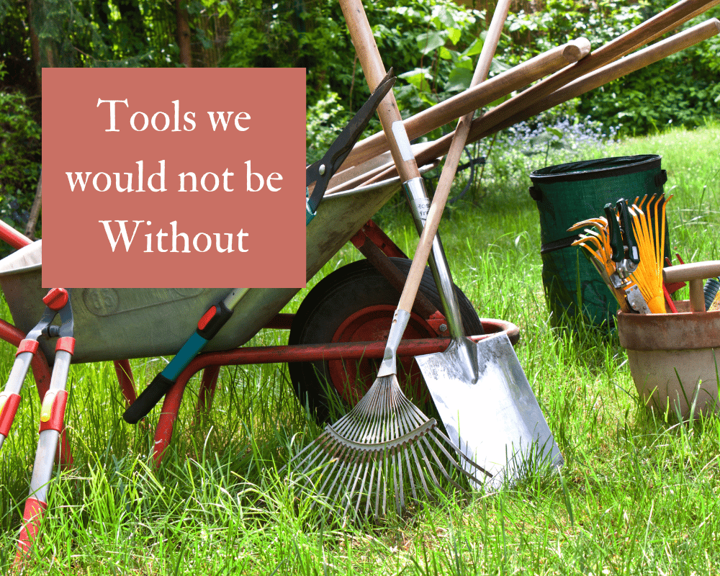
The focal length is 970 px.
Input: Would the green garden waste bag seen at 579,205 make it through a 0.3m-wide passage? Write 1 for yes and 0 for no.
Output: 0
Input: What's the depth to the green garden waste bag seen at 579,205?
Output: The depth of the green garden waste bag seen at 579,205 is 3.09m.
